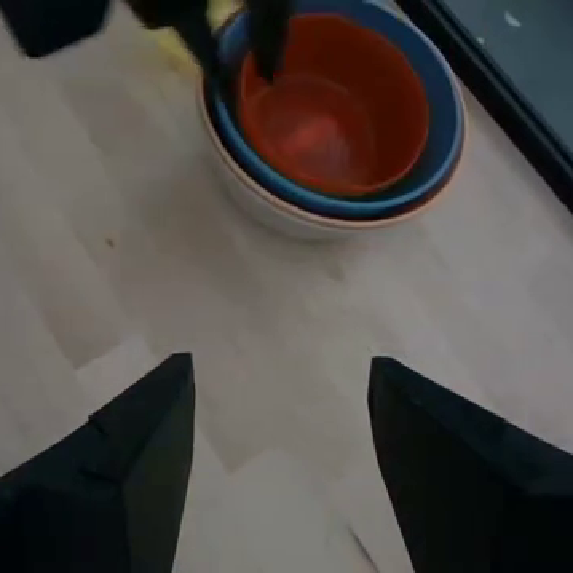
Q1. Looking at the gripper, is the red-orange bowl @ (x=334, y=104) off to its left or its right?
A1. Should be right.

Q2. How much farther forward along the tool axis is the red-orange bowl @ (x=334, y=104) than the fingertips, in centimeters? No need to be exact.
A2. 29 centimeters ahead.

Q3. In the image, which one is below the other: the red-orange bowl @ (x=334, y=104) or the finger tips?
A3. In the image, the finger tips are below the red-orange bowl @ (x=334, y=104).

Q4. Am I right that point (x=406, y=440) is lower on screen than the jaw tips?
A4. Yes.

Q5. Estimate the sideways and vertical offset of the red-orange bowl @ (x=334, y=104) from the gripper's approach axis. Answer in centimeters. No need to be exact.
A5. The gripper should go 7 centimeters to the right and 5 centimeters up.

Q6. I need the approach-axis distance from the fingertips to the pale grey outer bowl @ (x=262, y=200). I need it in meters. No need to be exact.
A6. I'd say 0.19 meters.

